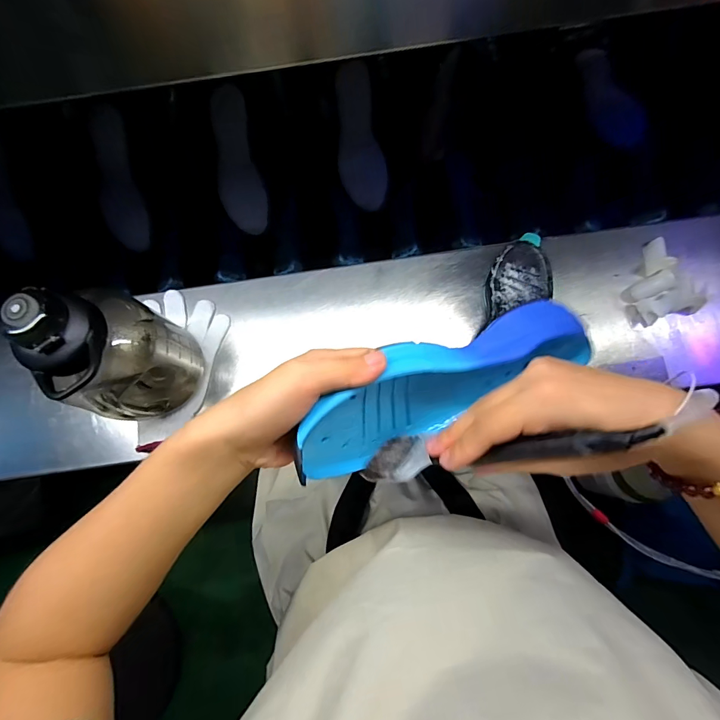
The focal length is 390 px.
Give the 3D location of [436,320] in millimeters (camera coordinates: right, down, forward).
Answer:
(105, -54, 538)

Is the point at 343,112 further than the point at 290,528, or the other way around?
the point at 343,112

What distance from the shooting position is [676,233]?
55.4 centimetres

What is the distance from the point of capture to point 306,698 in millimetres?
204

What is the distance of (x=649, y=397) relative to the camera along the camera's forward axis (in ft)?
0.683

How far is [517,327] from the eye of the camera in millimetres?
283

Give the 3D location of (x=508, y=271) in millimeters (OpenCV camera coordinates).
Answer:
(204, -122, 538)

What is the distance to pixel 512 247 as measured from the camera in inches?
21.21

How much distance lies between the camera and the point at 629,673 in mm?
192

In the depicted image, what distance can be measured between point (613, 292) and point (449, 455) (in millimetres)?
468

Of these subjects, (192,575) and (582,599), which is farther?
(192,575)

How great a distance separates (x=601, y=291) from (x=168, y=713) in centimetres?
149.0

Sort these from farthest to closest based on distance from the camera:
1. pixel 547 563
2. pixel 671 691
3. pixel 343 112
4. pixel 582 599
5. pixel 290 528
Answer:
1. pixel 343 112
2. pixel 290 528
3. pixel 547 563
4. pixel 582 599
5. pixel 671 691

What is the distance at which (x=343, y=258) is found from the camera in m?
0.612

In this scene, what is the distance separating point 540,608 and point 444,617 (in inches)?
2.42

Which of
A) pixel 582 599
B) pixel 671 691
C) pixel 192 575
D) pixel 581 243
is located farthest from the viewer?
pixel 192 575

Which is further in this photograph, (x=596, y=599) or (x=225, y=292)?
(x=225, y=292)

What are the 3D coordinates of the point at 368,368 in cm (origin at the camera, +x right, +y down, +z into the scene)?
(0.5, 0.5, 22.2)

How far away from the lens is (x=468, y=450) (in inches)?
8.94

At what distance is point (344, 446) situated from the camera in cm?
26.5

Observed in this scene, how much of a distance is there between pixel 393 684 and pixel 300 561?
277mm

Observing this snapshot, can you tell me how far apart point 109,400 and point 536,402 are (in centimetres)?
40.5

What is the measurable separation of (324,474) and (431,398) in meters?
0.095
